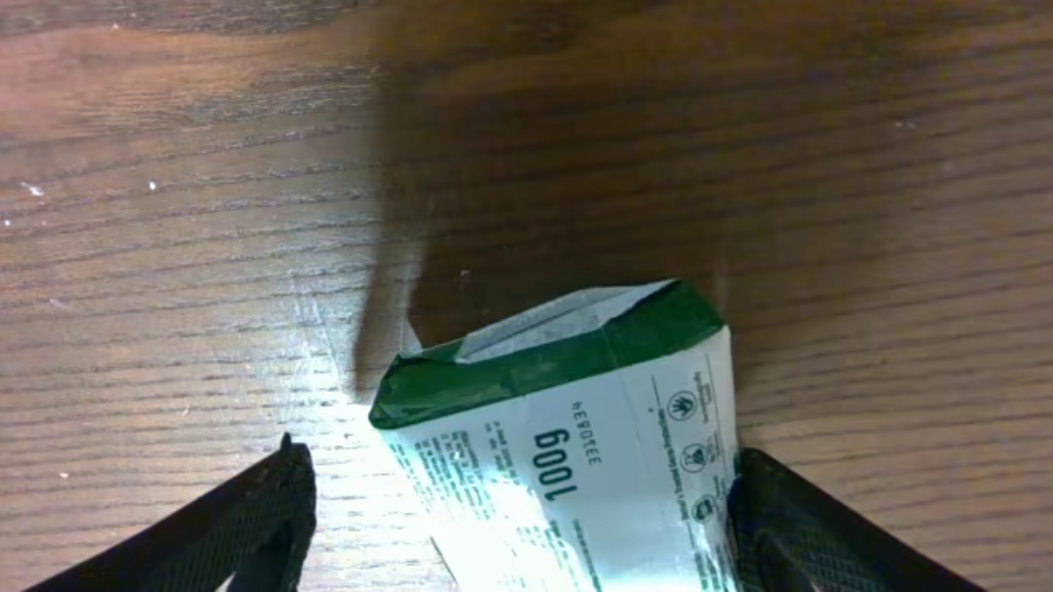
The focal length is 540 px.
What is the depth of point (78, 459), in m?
0.120
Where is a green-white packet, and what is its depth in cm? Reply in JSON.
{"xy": [553, 420], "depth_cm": 7.6}
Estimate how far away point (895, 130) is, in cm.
8.9
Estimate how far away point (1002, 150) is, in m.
0.089
